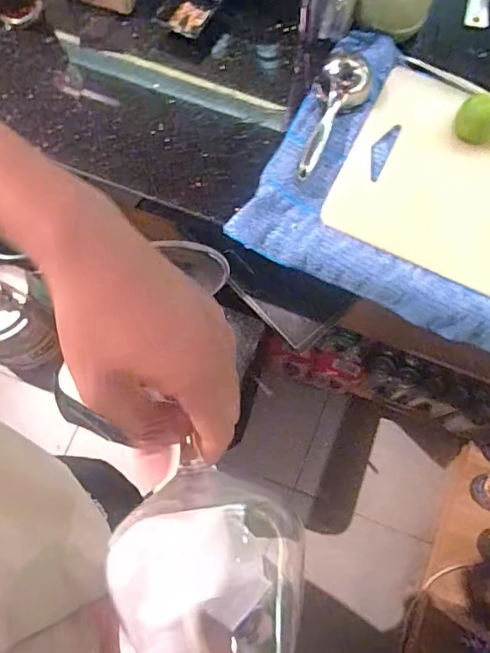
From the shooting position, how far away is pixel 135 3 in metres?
0.705

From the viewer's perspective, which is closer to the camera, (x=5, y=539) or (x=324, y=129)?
(x=5, y=539)

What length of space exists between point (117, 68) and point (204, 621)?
40.68 inches

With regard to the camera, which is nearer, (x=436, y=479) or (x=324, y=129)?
(x=324, y=129)

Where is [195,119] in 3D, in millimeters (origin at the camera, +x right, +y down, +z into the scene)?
(-103, -427, 1075)

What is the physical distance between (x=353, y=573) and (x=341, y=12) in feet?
4.046

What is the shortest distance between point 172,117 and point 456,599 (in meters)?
1.208

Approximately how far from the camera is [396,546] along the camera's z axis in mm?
1270

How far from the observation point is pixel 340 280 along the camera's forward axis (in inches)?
24.43

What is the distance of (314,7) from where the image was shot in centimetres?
67.0

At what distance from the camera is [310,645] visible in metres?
1.272

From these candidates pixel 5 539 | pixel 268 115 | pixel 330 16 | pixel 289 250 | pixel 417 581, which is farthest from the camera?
pixel 417 581

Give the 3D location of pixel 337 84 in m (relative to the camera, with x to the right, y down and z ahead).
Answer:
(0.114, -0.295, 0.634)

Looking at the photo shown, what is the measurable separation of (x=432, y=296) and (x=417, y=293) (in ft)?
0.058

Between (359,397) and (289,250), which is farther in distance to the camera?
(359,397)

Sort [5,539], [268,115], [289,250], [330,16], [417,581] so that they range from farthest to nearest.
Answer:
[417,581]
[268,115]
[330,16]
[289,250]
[5,539]

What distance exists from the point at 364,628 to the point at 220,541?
1254 mm

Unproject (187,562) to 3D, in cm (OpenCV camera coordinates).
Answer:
(-2.6, 10.7, 22.4)

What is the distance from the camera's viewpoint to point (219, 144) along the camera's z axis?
110.0cm

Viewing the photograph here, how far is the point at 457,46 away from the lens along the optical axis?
698 mm

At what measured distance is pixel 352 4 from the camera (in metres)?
0.664

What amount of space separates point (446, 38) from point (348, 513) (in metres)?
0.996

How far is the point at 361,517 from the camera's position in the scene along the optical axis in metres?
1.336
